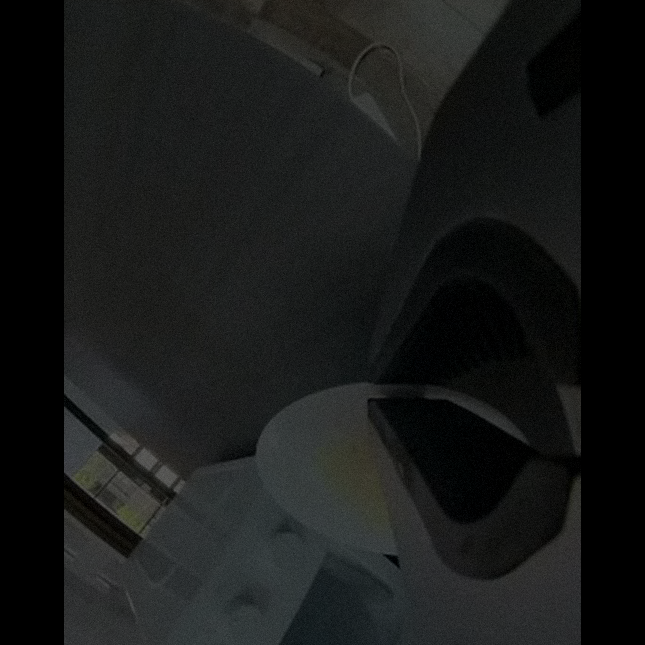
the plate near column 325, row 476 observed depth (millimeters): 151
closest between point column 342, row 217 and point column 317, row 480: point column 317, row 480
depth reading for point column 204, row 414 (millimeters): 366
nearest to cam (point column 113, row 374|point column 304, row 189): point column 304, row 189
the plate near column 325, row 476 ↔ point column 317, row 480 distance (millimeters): 5
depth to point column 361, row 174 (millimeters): 158
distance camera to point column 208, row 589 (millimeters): 162
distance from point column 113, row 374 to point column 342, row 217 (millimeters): 478
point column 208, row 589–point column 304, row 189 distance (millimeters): 313
